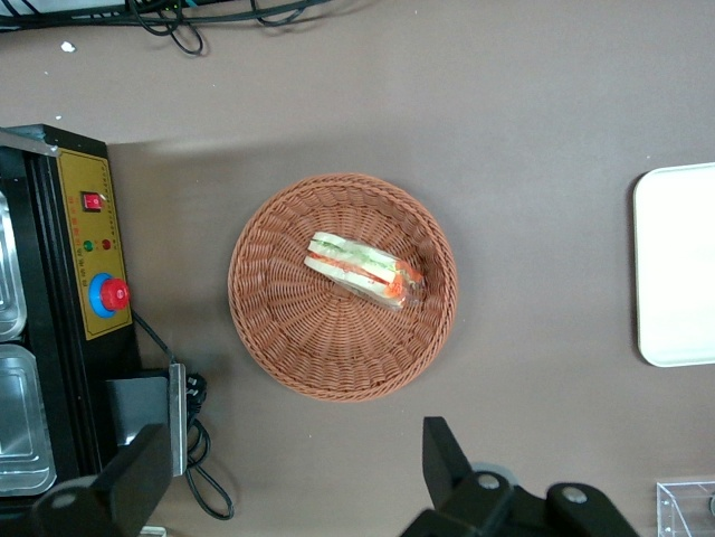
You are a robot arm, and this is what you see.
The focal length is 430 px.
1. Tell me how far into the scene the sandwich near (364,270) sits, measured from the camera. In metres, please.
I'd estimate 0.488 metres.
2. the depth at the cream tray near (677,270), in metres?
Around 0.575 metres.
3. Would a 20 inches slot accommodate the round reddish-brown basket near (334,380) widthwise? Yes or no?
yes
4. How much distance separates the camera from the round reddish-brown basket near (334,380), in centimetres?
I'd estimate 58.7 centimetres.
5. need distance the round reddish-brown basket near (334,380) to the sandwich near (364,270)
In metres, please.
Somewhere around 0.183 metres.
